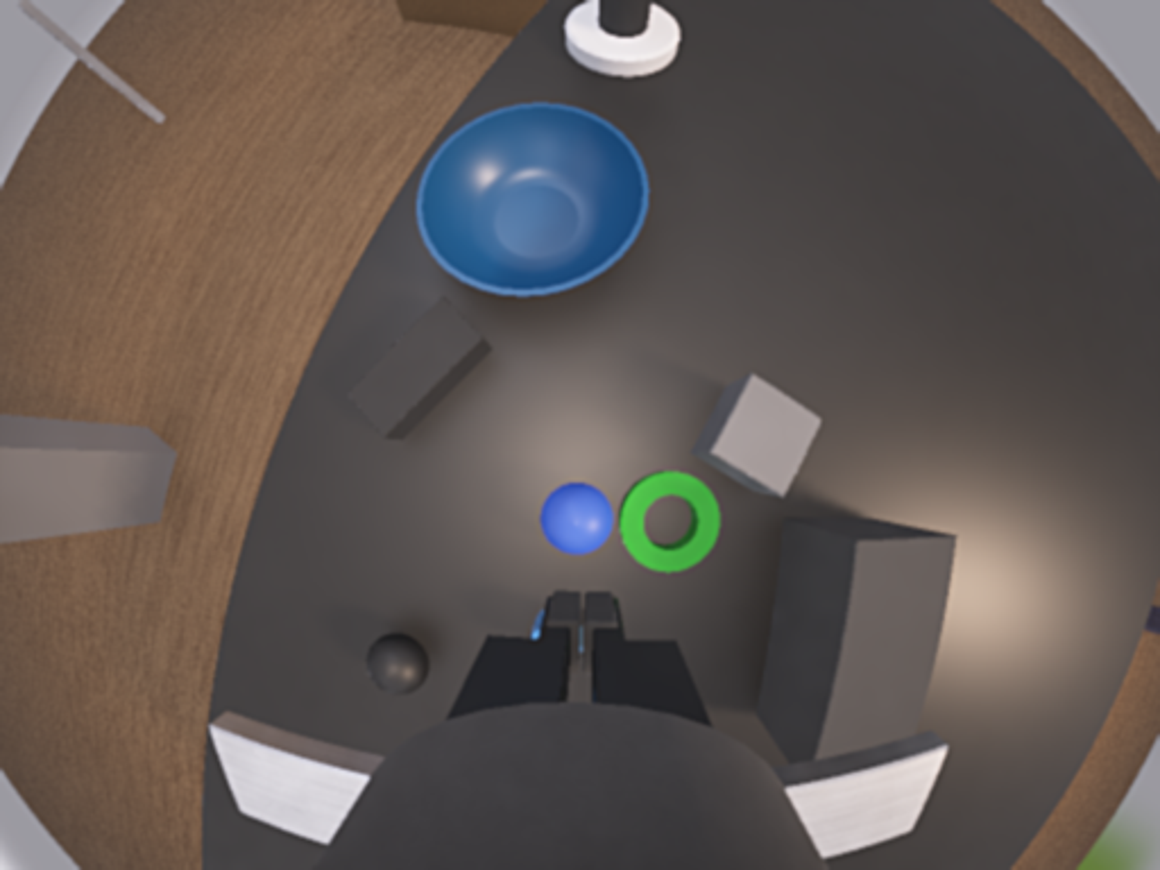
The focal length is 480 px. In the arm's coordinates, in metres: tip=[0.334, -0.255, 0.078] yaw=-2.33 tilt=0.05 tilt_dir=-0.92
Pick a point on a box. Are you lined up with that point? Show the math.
Box: pixel (853, 633)
Where the gripper would land: (582, 548)
Offset right in the image ~ 0.131 m
Offset up in the image ~ -0.035 m
Image right, in the arm's axes = (cos(yaw), sin(yaw)) = (cos(-2.33), sin(-2.33)) = (-0.688, -0.725)
Image up, in the arm's axes = (-sin(yaw), cos(yaw)) = (0.725, -0.688)
Move = offset right * image right + offset up * image up = 0.131 * (-0.688, -0.725) + (-0.035) * (0.725, -0.688) = (-0.116, -0.071) m
Target = tip + move = (0.334, -0.255) + (-0.116, -0.071) = (0.218, -0.326) m
Length of the move = sqrt((-0.116)**2 + (-0.071)**2) = 0.136 m
Lined up (within 0.02 m)? 0.136 >= 0.02, so no
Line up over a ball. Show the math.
Ball: pixel (576, 517)
Where the gripper would land: (582, 548)
Offset right in the image ~ -0.003 m
Offset up in the image ~ 0.016 m
Image right, in the arm's axes = (cos(yaw), sin(yaw)) = (cos(-2.33), sin(-2.33)) = (-0.688, -0.725)
Image up, in the arm's axes = (-sin(yaw), cos(yaw)) = (0.725, -0.688)
Move = offset right * image right + offset up * image up = -0.003 * (-0.688, -0.725) + 0.016 * (0.725, -0.688) = (0.014, -0.009) m
Target = tip + move = (0.334, -0.255) + (0.014, -0.009) = (0.348, -0.264) m
Length of the move = sqrt(0.014**2 + (-0.009)**2) = 0.017 m
Lined up to begin with (within 0.02 m)? 0.017 < 0.02, so yes
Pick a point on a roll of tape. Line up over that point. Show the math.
Roll of tape: pixel (694, 533)
Where the gripper would land: (582, 548)
Offset right in the image ~ 0.064 m
Offset up in the image ~ 0.005 m
Image right, in the arm's axes = (cos(yaw), sin(yaw)) = (cos(-2.33), sin(-2.33)) = (-0.688, -0.725)
Image up, in the arm's axes = (-sin(yaw), cos(yaw)) = (0.725, -0.688)
Move = offset right * image right + offset up * image up = 0.064 * (-0.688, -0.725) + 0.005 * (0.725, -0.688) = (-0.040, -0.050) m
Target = tip + move = (0.334, -0.255) + (-0.040, -0.050) = (0.294, -0.305) m
Length of the move = sqrt((-0.040)**2 + (-0.050)**2) = 0.064 m
Lined up to begin with (within 0.02 m)? 0.064 >= 0.02, so no
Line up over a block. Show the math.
Block: pixel (757, 436)
Where the gripper would land: (582, 548)
Offset right in the image ~ 0.089 m
Offset up in the image ~ 0.061 m
Image right, in the arm's axes = (cos(yaw), sin(yaw)) = (cos(-2.33), sin(-2.33)) = (-0.688, -0.725)
Image up, in the arm's axes = (-sin(yaw), cos(yaw)) = (0.725, -0.688)
Move = offset right * image right + offset up * image up = 0.089 * (-0.688, -0.725) + 0.061 * (0.725, -0.688) = (-0.017, -0.106) m
Target = tip + move = (0.334, -0.255) + (-0.017, -0.106) = (0.317, -0.361) m
Length of the move = sqrt((-0.017)**2 + (-0.106)**2) = 0.107 m
Lined up to begin with (within 0.02 m)? 0.107 >= 0.02, so no
